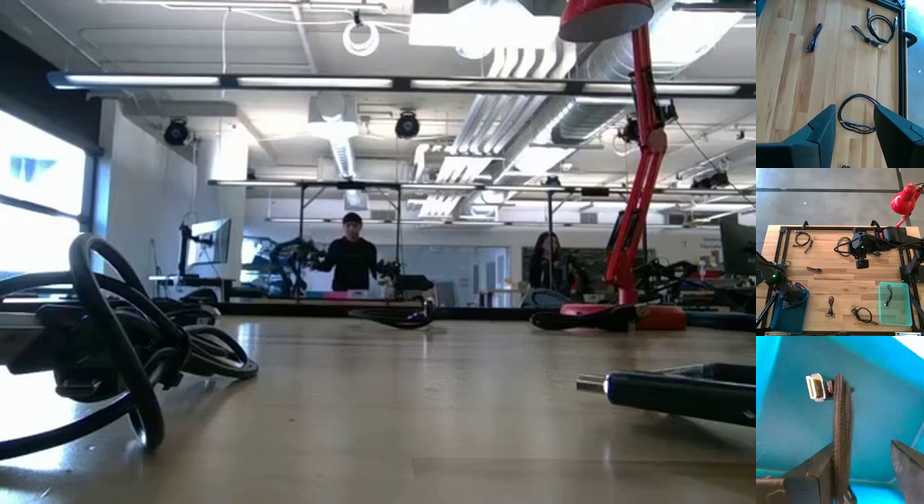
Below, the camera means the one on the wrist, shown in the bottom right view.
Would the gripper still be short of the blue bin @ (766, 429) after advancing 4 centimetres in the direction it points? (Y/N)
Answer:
Y
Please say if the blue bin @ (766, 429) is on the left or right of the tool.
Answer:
The blue bin @ (766, 429)? left.
